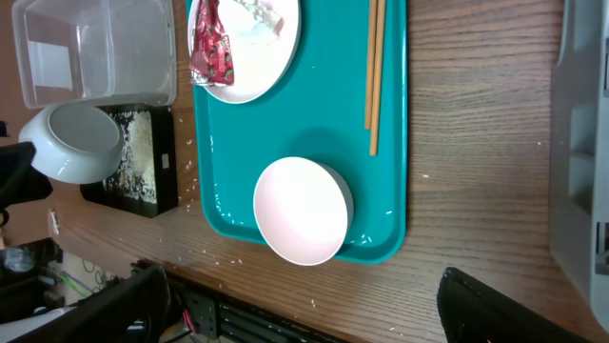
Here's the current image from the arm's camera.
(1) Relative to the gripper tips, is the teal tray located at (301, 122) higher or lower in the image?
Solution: Higher
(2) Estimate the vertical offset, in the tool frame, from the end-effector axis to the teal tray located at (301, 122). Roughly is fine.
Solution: Down: 3 cm
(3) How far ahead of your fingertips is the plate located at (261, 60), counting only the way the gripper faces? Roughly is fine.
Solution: About 34 cm
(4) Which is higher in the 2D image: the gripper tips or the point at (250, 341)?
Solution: The gripper tips
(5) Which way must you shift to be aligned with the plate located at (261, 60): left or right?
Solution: Left
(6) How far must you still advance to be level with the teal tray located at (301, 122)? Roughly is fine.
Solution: About 29 cm
